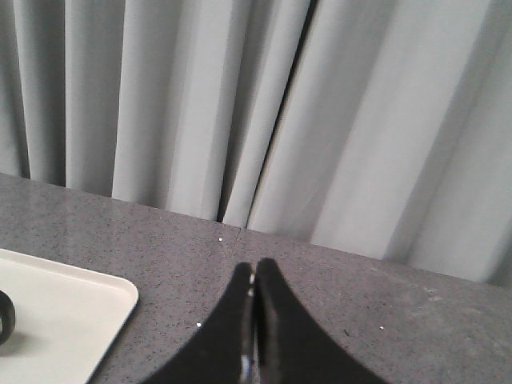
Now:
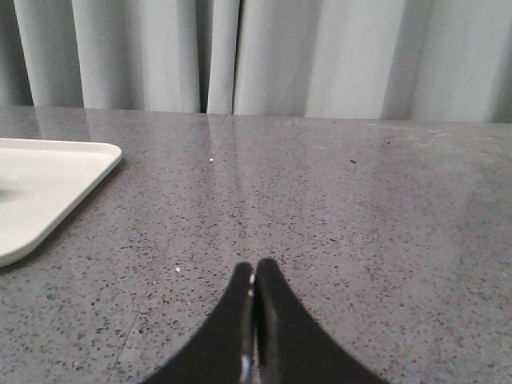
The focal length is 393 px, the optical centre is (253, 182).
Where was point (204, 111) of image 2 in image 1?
[220, 221]
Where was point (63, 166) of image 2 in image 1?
[84, 303]
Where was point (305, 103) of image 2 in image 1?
[315, 226]
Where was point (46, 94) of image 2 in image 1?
[79, 175]
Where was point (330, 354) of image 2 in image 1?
on the gripper
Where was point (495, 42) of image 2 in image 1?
[501, 216]
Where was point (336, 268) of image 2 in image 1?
out of view
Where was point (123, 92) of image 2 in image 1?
[150, 186]
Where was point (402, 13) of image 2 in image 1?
[417, 178]
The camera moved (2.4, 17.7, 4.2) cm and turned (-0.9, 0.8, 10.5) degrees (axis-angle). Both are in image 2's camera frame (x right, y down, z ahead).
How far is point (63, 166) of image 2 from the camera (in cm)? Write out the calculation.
Match in image 1: (84, 303)
Lens distortion: small
Corrected for the turn = (84, 303) rotated by (0.9, -0.8, -10.5) degrees = (103, 326)
Disparity in y = 326 - 166 = 160 px
Pixels from centre = 326 - 182 = 144 px
Depth = (focal length * move down - pixels from centre * move ahead) / disparity = (393 * 17.7 - 144 * 4.2) / 160 = (6956.1 - 604.8) / 160 = 6351.3 / 160 = 39.7 cm
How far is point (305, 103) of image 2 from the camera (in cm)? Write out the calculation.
Match in image 1: (315, 226)
Lens distortion: small
Corrected for the turn = (315, 226) rotated by (0.9, -0.8, -10.5) degrees = (316, 208)
Disparity in y = 208 - 103 = 105 px
Pixels from centre = 208 - 182 = 26 px
Depth = (focal length * move down - pixels from centre * move ahead) / disparity = (393 * 17.7 - 26 * 4.2) / 105 = (6956.1 - 109.2) / 105 = 6846.9 / 105 = 65.2 cm
